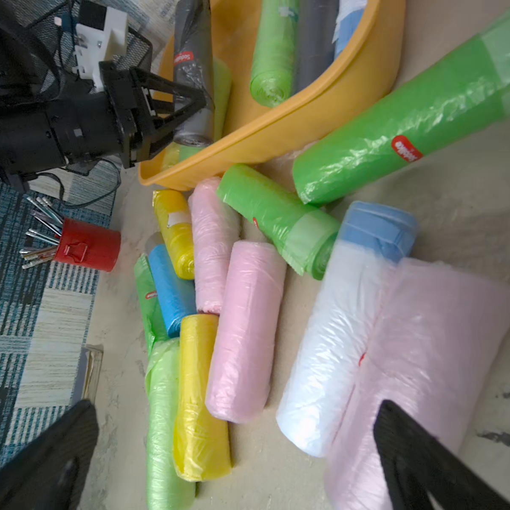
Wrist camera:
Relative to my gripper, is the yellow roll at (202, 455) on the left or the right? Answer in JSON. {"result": "left"}
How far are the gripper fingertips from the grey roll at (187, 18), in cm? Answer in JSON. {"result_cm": 36.9}
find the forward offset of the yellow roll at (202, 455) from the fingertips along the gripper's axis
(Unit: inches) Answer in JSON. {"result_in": 3.4}
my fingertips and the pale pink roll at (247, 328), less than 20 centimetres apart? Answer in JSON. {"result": true}
